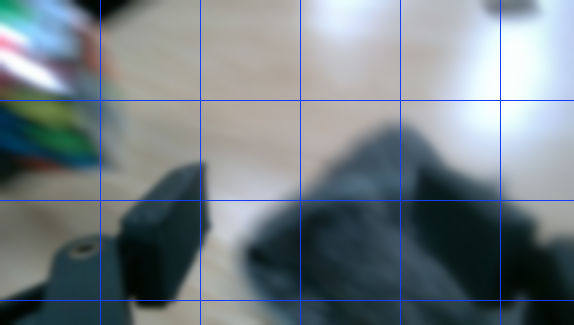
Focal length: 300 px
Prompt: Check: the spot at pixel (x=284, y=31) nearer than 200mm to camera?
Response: No

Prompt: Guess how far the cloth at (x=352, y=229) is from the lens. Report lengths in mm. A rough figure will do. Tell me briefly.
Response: Roughly 202mm from the viewpoint.

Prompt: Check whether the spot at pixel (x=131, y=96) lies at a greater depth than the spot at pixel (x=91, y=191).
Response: Yes

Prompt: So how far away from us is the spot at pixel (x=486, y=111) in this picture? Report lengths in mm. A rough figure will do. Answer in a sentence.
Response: It's about 244mm away.

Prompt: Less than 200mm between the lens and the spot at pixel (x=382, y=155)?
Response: No

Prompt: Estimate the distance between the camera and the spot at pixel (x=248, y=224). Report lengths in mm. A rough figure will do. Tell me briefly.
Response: About 230mm.

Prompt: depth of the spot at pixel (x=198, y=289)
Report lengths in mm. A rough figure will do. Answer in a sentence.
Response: The spot at pixel (x=198, y=289) sits about 204mm away.

